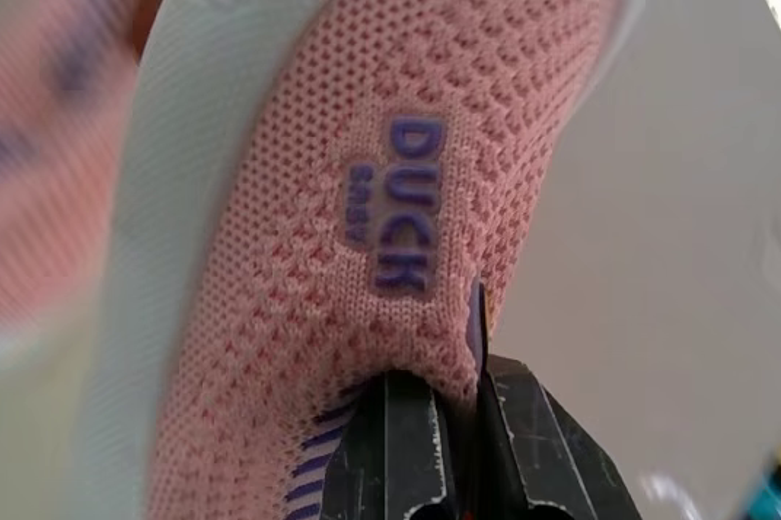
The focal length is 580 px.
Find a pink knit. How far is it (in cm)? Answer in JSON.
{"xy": [290, 325], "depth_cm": 7.8}
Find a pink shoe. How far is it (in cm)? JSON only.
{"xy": [335, 163], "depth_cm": 7.5}
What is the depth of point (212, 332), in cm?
8.2
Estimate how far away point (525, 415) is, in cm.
7.2
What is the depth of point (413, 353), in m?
0.076
